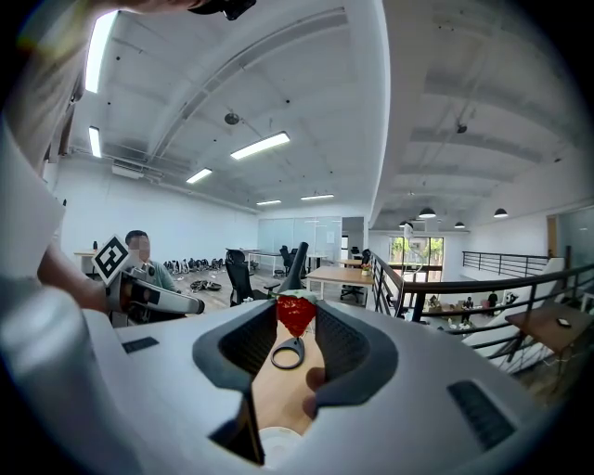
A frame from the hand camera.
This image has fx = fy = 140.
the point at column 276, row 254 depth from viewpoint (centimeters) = 517.1
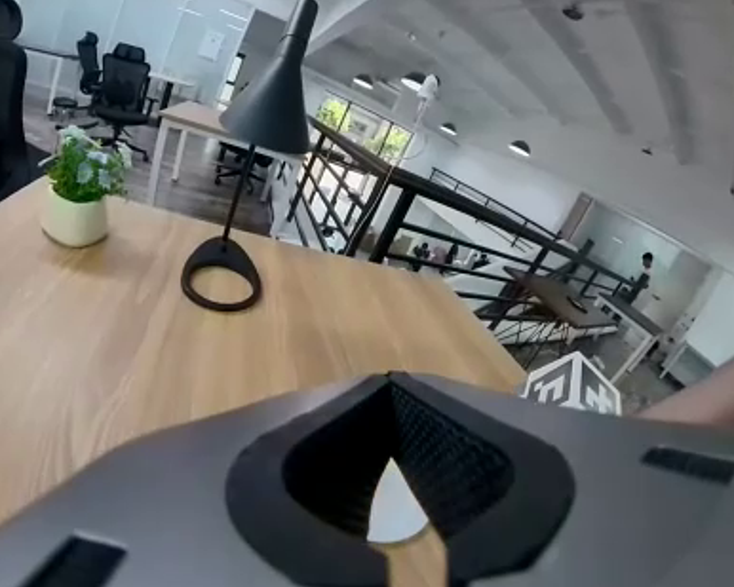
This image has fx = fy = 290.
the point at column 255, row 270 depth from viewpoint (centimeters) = 56.6
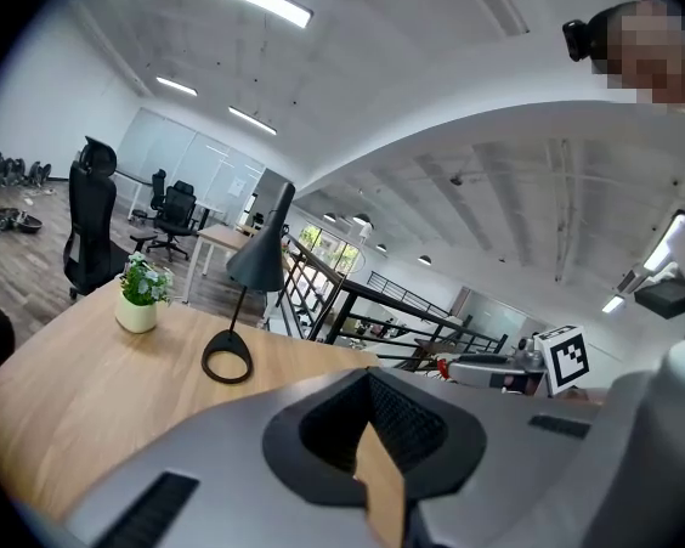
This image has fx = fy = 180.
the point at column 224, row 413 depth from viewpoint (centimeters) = 5.6
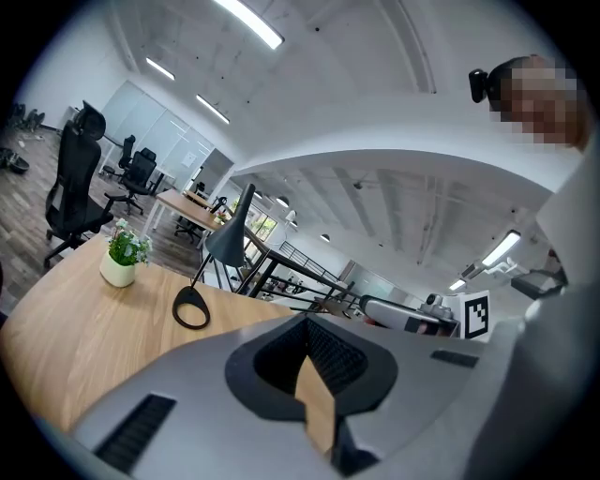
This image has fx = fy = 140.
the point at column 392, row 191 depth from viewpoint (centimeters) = 280.0
